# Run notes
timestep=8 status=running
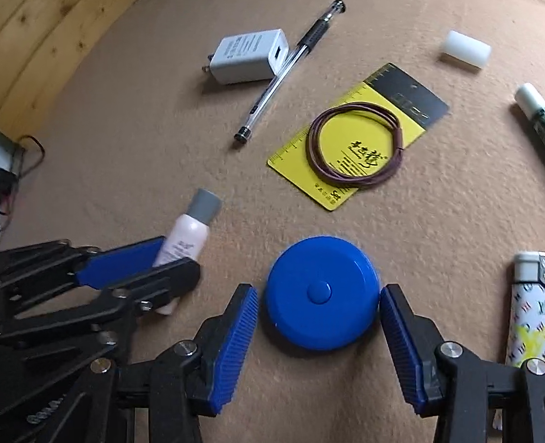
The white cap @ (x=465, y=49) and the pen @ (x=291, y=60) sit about 4.6 inches from each other.
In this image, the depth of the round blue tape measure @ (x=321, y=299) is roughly 4.7 inches.
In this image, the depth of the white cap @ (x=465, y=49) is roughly 5.2 inches.
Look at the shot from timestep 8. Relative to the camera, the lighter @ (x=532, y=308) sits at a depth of 3.4 inches.
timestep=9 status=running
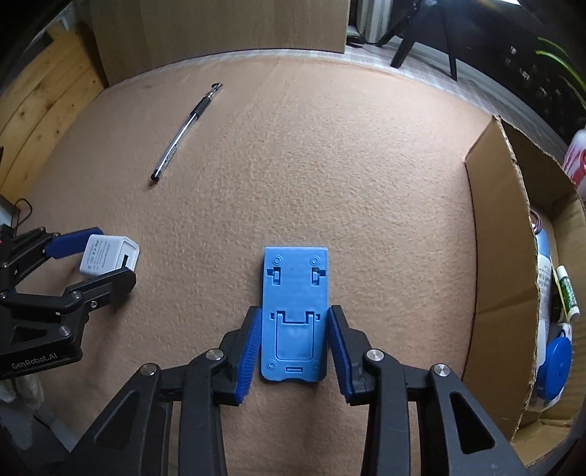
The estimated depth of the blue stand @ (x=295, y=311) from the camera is 4.7 inches.
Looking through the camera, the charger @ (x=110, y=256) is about 4.8 inches away.
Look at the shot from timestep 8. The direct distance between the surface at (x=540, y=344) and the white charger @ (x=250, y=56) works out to 8.9 inches.
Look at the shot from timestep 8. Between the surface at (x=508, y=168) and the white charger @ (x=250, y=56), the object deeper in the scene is the white charger @ (x=250, y=56).
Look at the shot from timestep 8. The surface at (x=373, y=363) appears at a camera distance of 4.6 inches.
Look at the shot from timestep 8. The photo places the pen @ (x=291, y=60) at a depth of 7.1 inches.
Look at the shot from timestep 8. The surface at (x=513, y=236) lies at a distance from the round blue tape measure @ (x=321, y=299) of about 3.8 inches.
